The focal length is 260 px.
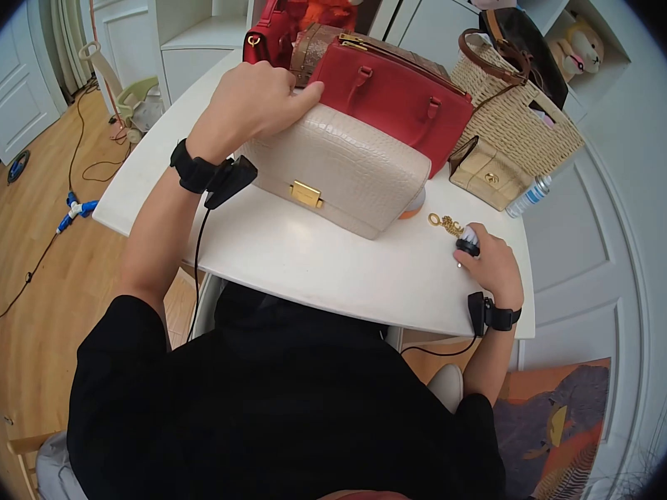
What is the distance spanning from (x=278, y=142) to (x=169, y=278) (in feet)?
0.71

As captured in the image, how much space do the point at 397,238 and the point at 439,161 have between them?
0.607ft

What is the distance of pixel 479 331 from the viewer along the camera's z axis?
356 millimetres

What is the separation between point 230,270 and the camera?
12.71 inches

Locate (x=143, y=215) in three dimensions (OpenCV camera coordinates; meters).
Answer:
(-0.211, -0.040, 0.227)

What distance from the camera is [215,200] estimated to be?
0.27 metres

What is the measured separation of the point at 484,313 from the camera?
34.4cm

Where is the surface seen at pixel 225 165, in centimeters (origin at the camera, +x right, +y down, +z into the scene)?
(-11.6, -9.2, 25.0)

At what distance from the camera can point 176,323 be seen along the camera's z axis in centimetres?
87.4

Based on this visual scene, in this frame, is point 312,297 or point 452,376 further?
point 452,376

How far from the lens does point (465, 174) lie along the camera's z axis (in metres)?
0.49

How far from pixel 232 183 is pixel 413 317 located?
0.31m

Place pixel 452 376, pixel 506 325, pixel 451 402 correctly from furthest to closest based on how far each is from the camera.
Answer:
1. pixel 452 376
2. pixel 451 402
3. pixel 506 325

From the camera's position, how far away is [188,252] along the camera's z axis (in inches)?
11.90

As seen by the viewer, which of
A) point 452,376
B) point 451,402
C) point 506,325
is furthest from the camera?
point 452,376

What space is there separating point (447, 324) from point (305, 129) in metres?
0.35

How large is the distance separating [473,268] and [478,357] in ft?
0.51

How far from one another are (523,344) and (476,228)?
1085 millimetres

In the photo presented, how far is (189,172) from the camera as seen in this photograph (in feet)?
0.69

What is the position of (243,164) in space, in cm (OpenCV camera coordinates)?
(-9.8, -9.5, 25.8)

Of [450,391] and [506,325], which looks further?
[450,391]

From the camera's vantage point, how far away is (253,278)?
0.33 m

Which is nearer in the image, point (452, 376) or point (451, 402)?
point (451, 402)
